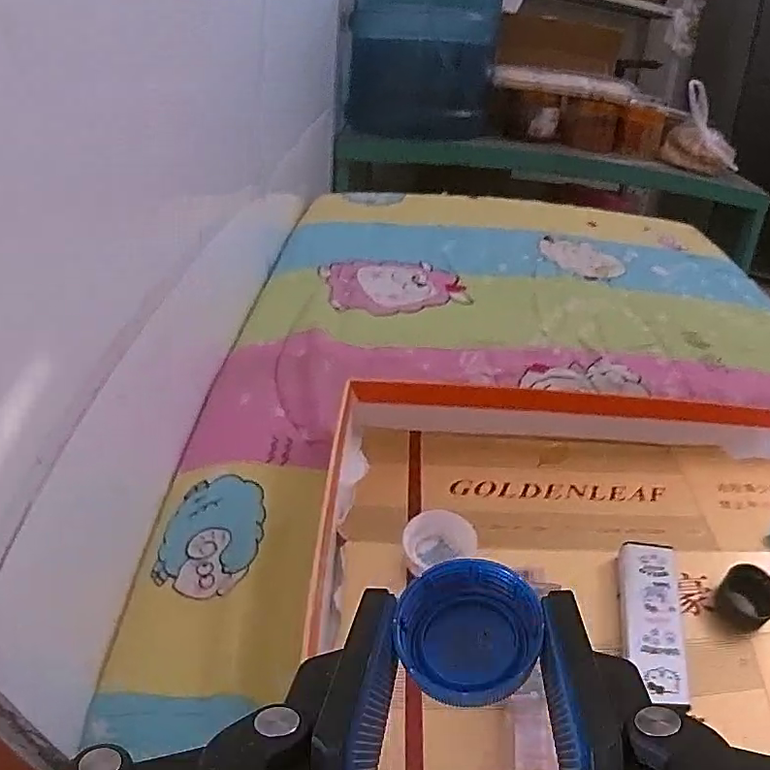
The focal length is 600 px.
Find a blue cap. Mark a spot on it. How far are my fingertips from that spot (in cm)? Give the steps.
Where the fingertips would meet: at (472, 608), depth ≈ 13.1 cm
Blue cap: at (470, 621), depth ≈ 12.2 cm
Ahead = object depth - fingertip depth = 12.2 - 13.1 = -0.9 cm
Right of the fingertips ≈ 0.0 cm
Down from the fingertips ≈ 0.1 cm
Distance = sqrt(ahead^2 + right^2 + down^2) = sqrt((-0.9)^2 + 0.0^2 + 0.1^2) = 0.9 cm
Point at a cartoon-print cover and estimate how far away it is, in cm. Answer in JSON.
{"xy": [508, 293], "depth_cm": 48.4}
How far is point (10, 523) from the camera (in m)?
0.14
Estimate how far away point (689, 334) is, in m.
0.47
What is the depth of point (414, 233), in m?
0.57
